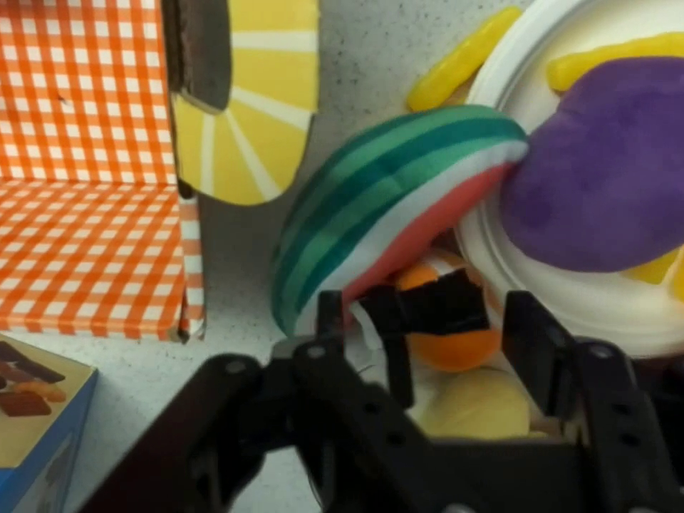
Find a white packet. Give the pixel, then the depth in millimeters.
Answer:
I can't see the white packet here.
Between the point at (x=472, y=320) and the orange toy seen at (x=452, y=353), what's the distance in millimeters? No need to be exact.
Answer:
about 24 millimeters
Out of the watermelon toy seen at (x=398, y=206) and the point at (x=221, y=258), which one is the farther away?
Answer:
the point at (x=221, y=258)
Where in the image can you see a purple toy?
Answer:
(x=631, y=164)
